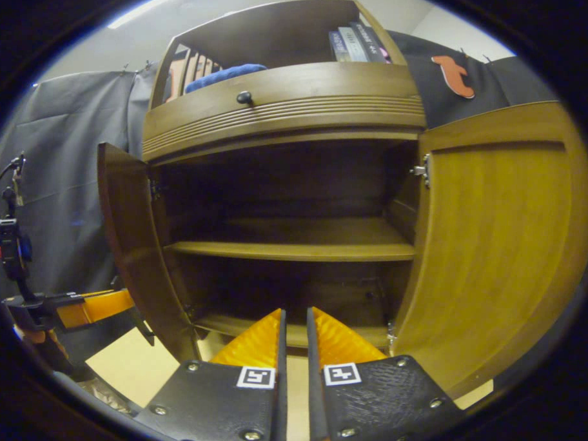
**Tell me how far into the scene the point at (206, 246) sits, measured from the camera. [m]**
0.396 m

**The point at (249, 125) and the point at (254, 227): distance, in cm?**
32.2 cm

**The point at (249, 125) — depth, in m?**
0.282 m

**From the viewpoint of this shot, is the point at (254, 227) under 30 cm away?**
No

